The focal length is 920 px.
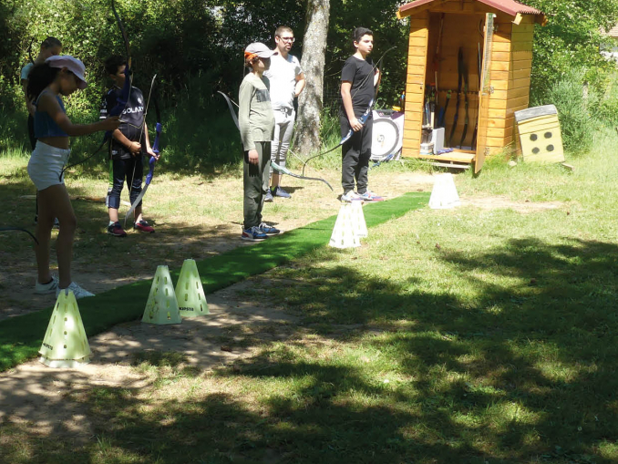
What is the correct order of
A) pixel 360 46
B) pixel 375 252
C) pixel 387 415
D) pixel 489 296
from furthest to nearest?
pixel 360 46, pixel 375 252, pixel 489 296, pixel 387 415

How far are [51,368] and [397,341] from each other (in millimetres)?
2212

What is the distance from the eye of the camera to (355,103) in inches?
436

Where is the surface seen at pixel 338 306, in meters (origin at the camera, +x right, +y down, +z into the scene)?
(0.22, 0.56, 6.96)

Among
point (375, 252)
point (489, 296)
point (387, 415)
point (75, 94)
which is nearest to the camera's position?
point (387, 415)

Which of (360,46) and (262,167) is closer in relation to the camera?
(262,167)

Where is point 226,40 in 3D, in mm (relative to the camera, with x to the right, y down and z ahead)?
(-1767, -4099, 19554)

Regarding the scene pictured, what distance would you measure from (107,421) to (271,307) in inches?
95.1

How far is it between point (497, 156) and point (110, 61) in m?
7.57

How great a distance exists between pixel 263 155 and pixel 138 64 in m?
10.9

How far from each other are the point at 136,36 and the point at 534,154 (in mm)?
9030

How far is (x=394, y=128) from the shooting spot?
1534cm

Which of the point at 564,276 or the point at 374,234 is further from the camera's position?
the point at 374,234

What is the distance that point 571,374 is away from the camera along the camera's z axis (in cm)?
552

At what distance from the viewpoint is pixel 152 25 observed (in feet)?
62.7

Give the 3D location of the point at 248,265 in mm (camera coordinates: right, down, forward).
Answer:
(-548, 303, 8296)

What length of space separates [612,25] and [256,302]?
15347 millimetres

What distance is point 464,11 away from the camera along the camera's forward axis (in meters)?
14.8

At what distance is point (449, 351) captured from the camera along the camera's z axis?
591 cm

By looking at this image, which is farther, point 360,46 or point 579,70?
point 579,70

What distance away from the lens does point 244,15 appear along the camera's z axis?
19397 mm

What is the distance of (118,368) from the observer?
18.3 feet

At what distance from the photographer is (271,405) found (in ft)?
16.3
